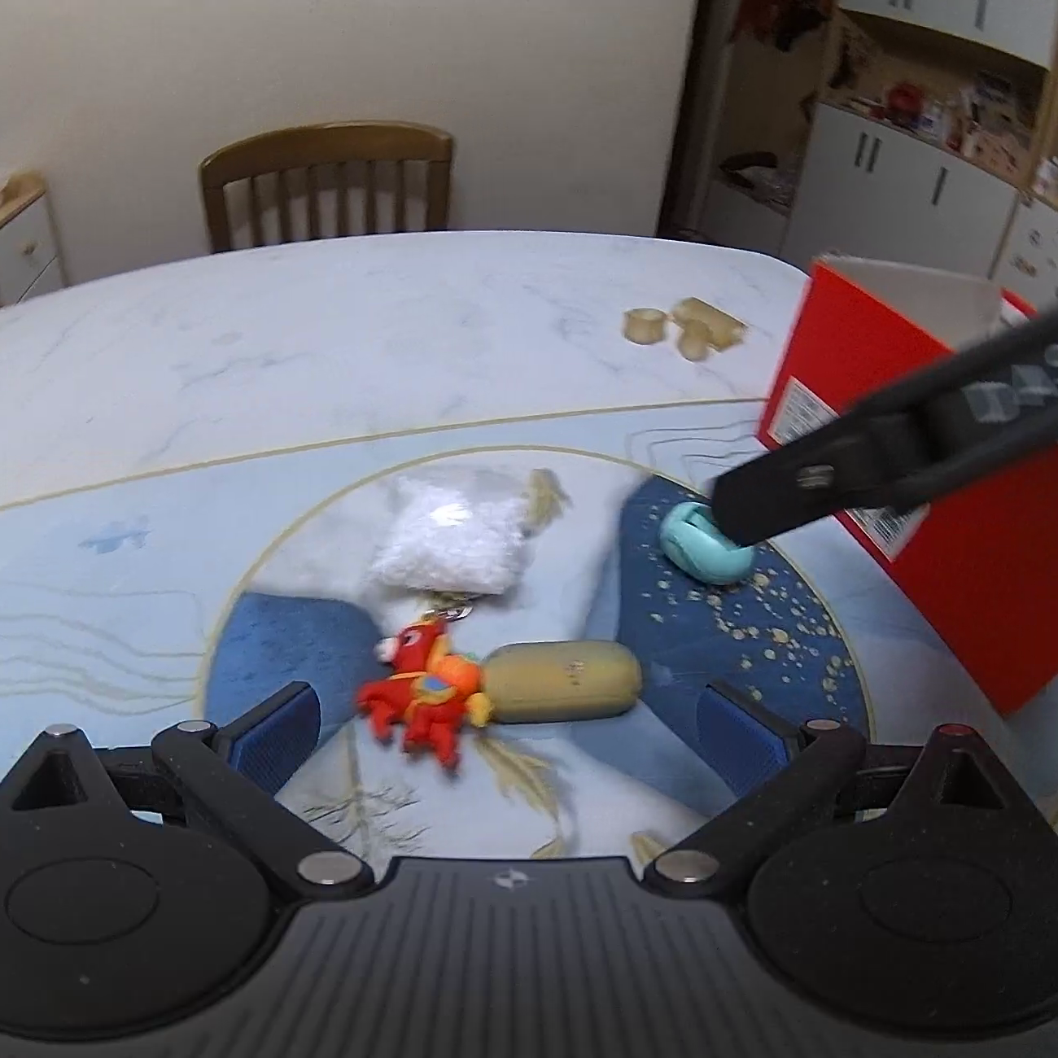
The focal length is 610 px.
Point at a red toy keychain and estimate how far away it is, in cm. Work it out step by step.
Pixel: (432, 692)
Opposite edges: (394, 671), (491, 712)
Apparent span = sqrt((491 - 394)**2 + (712 - 671)**2) = 105 px
Real span ~ 3.4 cm
Distance from the camera = focal length * real span / apparent span = 610 * 3.4 / 105 = 19.8 cm
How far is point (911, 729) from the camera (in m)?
0.197
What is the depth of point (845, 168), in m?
1.777
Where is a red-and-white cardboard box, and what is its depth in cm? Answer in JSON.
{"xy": [997, 567], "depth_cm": 19.6}
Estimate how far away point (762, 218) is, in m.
2.327
